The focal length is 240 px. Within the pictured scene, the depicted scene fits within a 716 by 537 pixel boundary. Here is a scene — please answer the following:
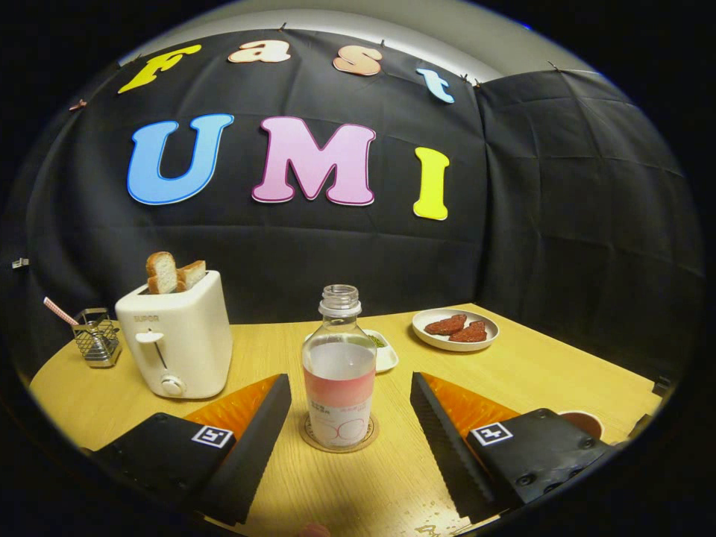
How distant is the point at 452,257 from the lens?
2.812ft

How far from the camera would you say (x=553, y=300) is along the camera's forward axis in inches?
28.61

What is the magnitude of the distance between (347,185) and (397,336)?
0.453m

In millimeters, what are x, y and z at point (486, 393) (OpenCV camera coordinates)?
(190, 207, 277)

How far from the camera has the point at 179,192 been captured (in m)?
0.433

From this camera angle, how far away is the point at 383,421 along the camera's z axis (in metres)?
0.221

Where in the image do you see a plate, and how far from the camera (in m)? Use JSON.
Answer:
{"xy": [455, 346], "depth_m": 0.407}

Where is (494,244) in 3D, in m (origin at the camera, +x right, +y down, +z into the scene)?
(0.580, -0.124, 0.927)

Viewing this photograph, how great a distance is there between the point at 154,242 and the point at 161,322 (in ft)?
1.318

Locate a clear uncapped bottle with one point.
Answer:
[339, 373]

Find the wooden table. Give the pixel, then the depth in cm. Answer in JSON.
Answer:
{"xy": [542, 365], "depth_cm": 32.3}

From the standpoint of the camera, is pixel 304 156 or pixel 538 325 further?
pixel 538 325

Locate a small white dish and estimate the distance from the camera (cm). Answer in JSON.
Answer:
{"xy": [384, 350], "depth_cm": 40.9}

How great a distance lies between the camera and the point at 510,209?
33.98 inches

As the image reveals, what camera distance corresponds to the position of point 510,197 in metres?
0.857

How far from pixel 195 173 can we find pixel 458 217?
33.75 inches

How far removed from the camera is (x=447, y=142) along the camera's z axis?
77.4 centimetres

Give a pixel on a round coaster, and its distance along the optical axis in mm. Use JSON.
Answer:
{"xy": [341, 449], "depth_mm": 171}

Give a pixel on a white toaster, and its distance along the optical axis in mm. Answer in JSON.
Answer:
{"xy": [177, 343], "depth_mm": 185}

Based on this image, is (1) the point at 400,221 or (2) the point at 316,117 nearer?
(2) the point at 316,117

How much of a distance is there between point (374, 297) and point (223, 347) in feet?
1.621

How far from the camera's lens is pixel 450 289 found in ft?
2.880

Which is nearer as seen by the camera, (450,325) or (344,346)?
(344,346)
